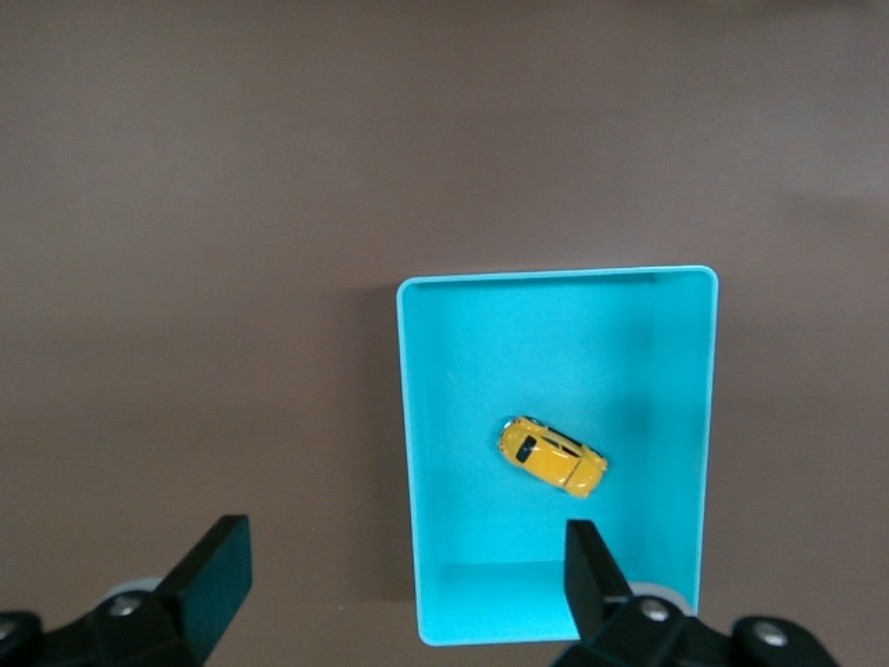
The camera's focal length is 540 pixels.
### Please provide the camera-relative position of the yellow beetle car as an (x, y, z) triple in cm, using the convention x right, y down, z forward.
(10.2, 11.5, 49.9)

